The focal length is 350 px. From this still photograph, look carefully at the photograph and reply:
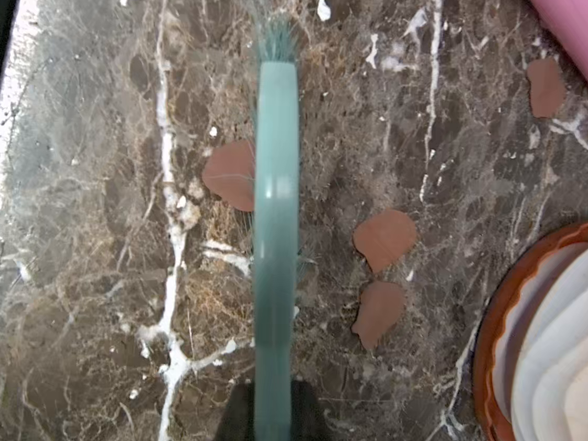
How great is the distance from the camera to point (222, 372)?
0.22m

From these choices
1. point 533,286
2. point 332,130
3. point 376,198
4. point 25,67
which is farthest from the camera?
point 533,286

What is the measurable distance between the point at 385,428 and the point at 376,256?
0.436 feet

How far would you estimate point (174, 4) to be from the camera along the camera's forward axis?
16.6 centimetres

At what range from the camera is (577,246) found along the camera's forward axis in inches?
10.99

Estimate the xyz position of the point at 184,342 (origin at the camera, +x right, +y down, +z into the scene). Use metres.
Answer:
(-0.064, 0.066, 0.206)

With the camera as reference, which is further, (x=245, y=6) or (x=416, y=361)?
(x=416, y=361)

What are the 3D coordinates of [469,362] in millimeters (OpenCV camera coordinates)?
(137, 103, 299)

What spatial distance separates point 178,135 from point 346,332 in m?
0.16

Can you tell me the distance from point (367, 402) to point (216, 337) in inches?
4.96

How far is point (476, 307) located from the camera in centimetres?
28.9

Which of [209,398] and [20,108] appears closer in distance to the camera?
[20,108]

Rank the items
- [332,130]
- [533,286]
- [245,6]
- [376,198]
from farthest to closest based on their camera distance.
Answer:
[533,286], [376,198], [332,130], [245,6]

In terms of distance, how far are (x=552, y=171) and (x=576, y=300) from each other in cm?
9.5

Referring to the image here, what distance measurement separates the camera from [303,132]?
0.676 feet

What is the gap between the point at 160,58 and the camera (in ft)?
0.56

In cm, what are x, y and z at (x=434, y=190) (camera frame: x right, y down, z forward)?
(9.5, -2.0, 25.1)

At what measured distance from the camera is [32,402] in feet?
0.59

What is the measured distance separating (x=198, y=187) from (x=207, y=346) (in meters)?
0.09

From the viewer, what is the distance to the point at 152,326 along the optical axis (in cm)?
19.7

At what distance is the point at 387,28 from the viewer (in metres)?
0.21

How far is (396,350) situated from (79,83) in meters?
0.26
